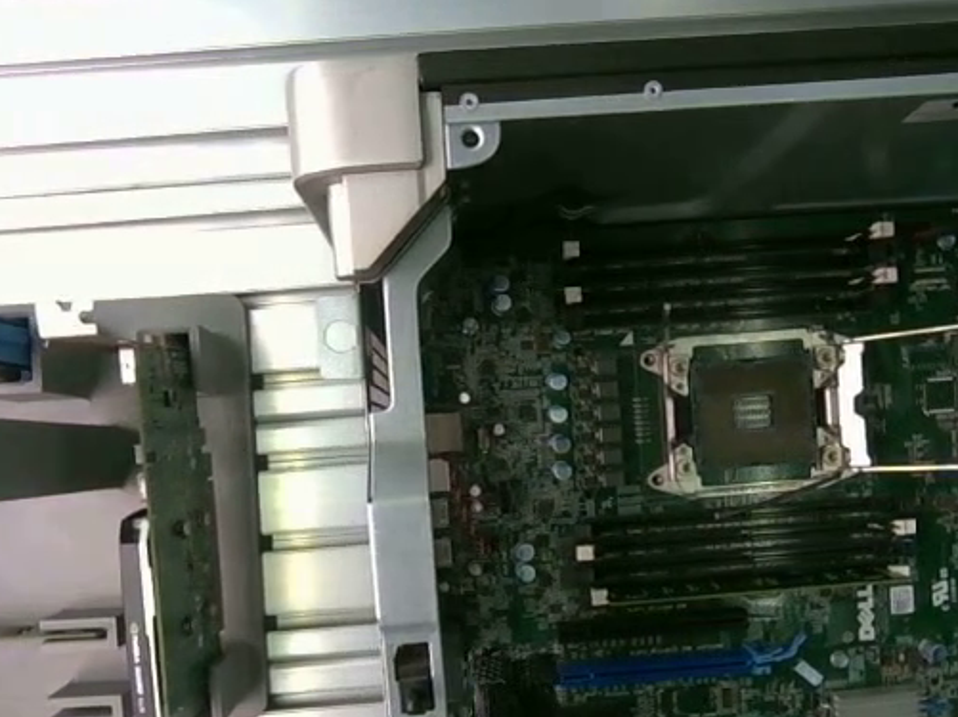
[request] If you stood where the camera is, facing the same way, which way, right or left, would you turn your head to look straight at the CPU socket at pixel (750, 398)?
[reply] right
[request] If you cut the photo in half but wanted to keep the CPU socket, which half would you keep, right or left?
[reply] right
